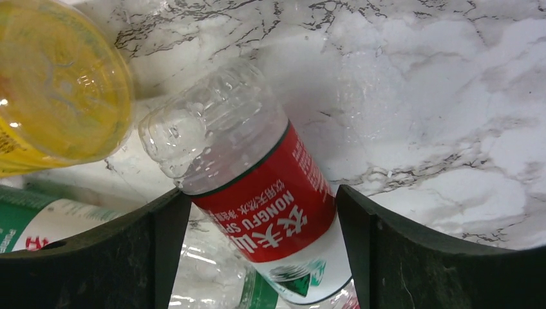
The straight-line distance between the gripper tips and the yellow bottle is 3.8 in.
